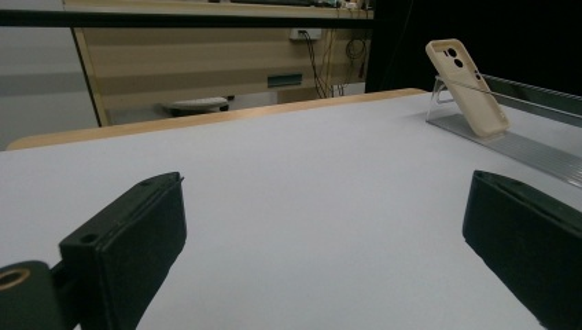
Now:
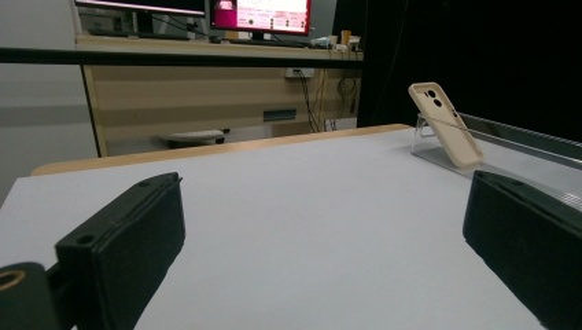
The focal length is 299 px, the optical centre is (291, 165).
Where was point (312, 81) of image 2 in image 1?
[318, 43]
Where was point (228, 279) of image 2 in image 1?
[214, 272]
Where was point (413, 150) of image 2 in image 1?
[429, 118]
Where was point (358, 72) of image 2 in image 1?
[368, 32]
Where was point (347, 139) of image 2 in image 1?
[356, 106]
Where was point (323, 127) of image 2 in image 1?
[330, 92]
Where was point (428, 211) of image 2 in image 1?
[446, 187]
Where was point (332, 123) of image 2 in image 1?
[340, 88]
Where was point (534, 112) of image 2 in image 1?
[563, 73]
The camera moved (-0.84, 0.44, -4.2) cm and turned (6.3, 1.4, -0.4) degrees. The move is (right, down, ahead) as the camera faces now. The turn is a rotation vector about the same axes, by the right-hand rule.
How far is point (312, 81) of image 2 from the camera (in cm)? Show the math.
In image 1: (318, 43)
Lens distortion: small
With the camera's turn undone = (318, 43) rotated by (-6.3, -1.4, 0.4) degrees = (310, 80)
Parallax in x = 310 - 312 = -2 px, too small to triangulate
Estimated depth ≈ 172.7 cm
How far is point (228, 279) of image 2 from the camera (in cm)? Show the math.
In image 1: (214, 272)
Lens distortion: small
With the camera's turn undone = (214, 272) rotated by (-6.3, -1.4, 0.4) degrees = (201, 311)
Parallax in y = 311 - 279 = 32 px
Pixels from centre = 311 - 165 = 146 px
Depth = (focal length * move down - pixels from centre * move ahead) / parallax = (299 * 0.44 - 146 * (-4.2)) / 32 = (131.56 - (-613.2)) / 32 = 744.76 / 32 = 23.3 cm
